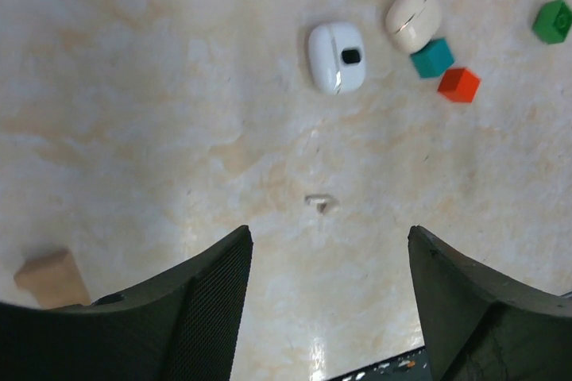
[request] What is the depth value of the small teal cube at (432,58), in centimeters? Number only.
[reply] 30.0
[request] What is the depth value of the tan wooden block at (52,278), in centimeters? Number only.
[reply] 21.5
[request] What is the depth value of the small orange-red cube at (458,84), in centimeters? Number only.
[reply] 31.9
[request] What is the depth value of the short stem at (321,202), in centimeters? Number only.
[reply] 30.5
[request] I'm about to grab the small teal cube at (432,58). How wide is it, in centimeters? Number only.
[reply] 3.3
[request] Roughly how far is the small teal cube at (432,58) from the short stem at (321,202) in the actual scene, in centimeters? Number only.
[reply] 16.0
